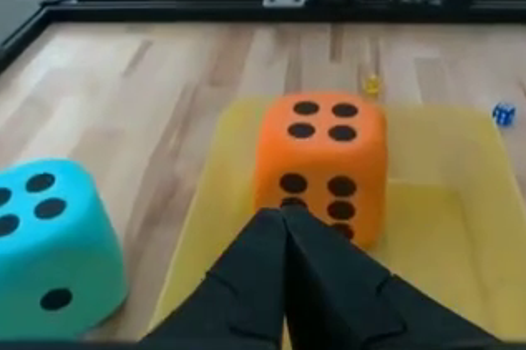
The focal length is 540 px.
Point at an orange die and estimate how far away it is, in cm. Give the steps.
Position in the image: (322, 133)
Opposite edges: (258, 160), (385, 172)
Apparent size = √((385 - 258)² + (172 - 160)²) = 128 px
True size ≈ 7.7 cm
Depth = focal length · true size / apparent size = 540 · 7.7 / 128 = 32.5 cm
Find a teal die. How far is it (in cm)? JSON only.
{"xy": [38, 251], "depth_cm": 28.0}
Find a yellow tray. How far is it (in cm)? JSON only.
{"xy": [458, 246], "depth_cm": 35.7}
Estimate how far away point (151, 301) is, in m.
0.340
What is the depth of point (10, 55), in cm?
62.5
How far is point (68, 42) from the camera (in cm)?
66.1
